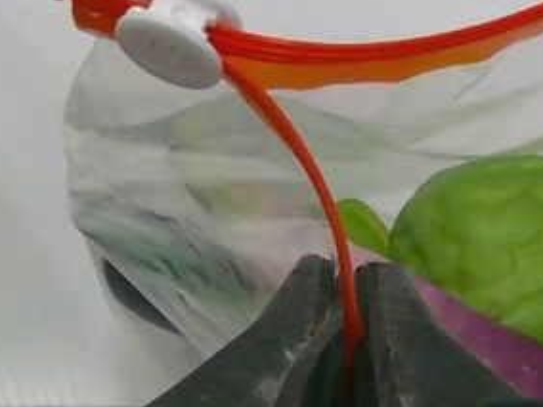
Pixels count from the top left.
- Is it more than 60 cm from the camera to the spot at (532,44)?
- no
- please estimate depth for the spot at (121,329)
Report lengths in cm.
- 41.0 cm
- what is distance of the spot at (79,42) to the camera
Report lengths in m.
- 0.487 m
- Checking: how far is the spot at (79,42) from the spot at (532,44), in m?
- 0.261 m
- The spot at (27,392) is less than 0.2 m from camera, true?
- no
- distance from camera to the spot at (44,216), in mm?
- 440 mm
